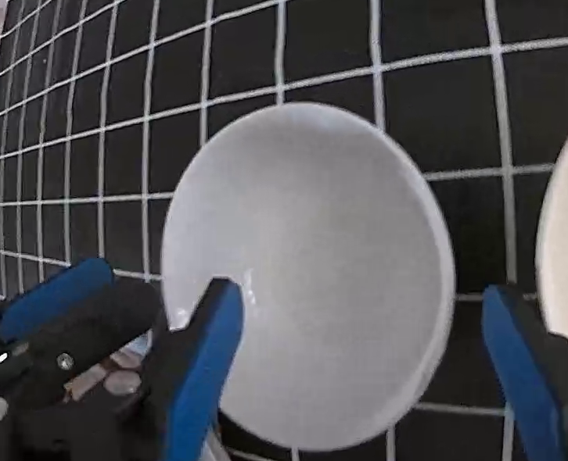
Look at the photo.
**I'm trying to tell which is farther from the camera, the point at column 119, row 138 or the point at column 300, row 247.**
the point at column 119, row 138

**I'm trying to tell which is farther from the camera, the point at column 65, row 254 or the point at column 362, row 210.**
the point at column 65, row 254

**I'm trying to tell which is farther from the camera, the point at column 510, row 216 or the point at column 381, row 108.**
the point at column 381, row 108

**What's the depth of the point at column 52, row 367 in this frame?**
5.4 in

